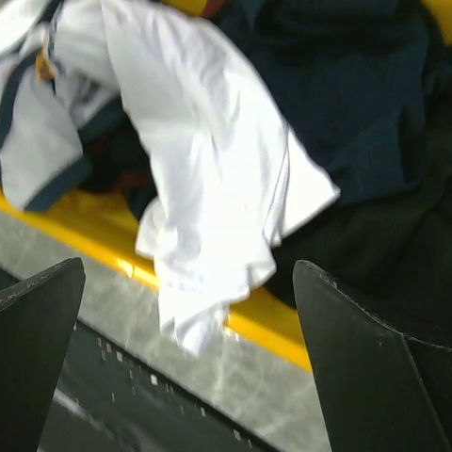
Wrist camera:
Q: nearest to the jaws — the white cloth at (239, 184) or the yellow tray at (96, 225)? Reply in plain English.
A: Nearer: the white cloth
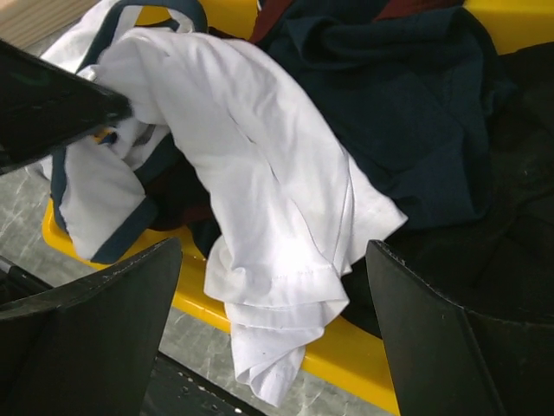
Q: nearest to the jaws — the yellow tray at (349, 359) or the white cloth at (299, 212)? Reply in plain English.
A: Nearer: the white cloth
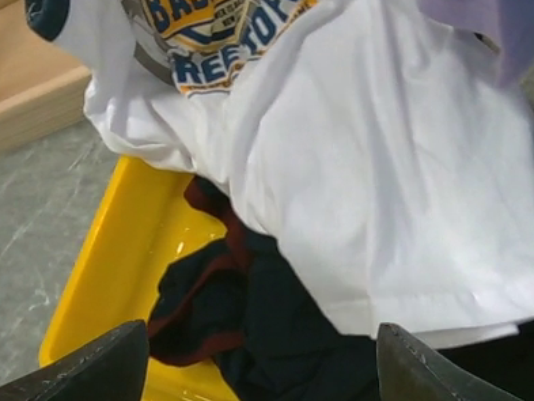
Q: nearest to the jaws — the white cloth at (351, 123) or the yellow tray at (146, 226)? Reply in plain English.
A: Nearer: the white cloth
